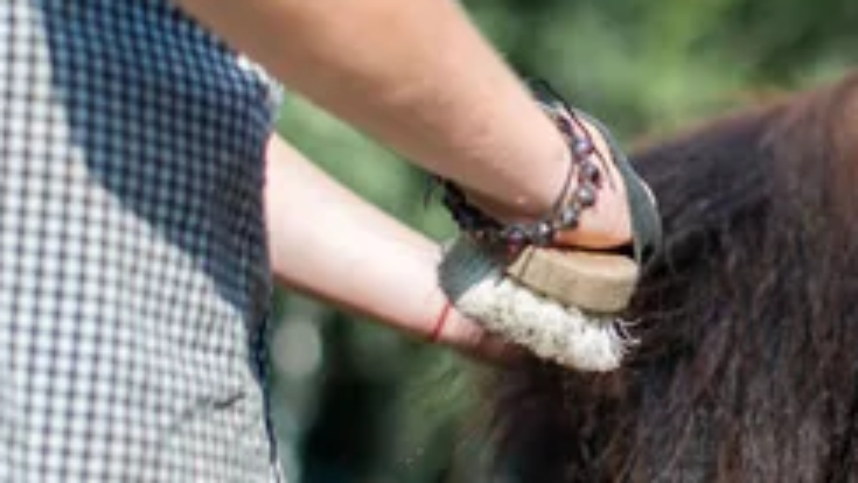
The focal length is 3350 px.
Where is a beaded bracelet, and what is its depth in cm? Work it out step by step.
Location: (555, 215)
Endpoints: (474, 239), (593, 148)
Size in the image = sqrt((593 - 474)^2 + (239 - 148)^2) = 150 px
True size: about 6.1 cm
Distance = focal length * true size / size in the image = 3350 * 6.1 / 150 = 136.2 cm
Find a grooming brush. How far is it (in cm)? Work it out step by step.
Location: (548, 271)
Endpoints: (520, 344), (611, 134)
Size in the image = sqrt((611 - 520)^2 + (344 - 134)^2) = 229 px
True size: about 9.5 cm
Distance = focal length * true size / size in the image = 3350 * 9.5 / 229 = 139.0 cm
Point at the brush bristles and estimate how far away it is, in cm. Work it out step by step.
Location: (530, 313)
Endpoints: (439, 267), (621, 362)
Size in the image = sqrt((621 - 439)^2 + (362 - 267)^2) = 205 px
True size: about 8.5 cm
Distance = focal length * true size / size in the image = 3350 * 8.5 / 205 = 138.9 cm
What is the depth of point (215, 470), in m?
1.27
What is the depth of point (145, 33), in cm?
126.1
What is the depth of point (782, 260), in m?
1.89
